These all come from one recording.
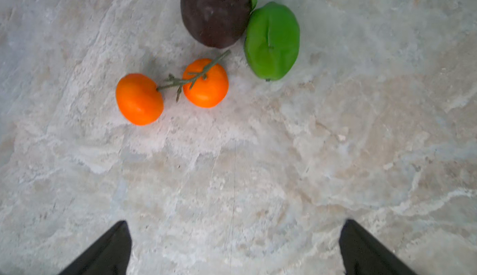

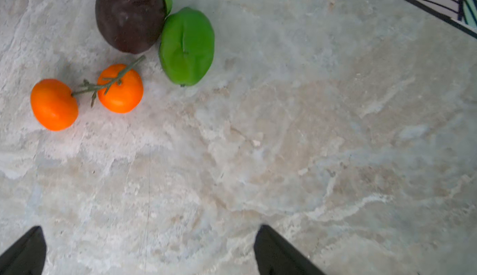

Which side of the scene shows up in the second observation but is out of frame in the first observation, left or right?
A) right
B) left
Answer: A
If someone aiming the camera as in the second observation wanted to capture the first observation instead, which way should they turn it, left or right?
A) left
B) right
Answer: A
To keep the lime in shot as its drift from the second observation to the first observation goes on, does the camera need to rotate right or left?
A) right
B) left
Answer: A
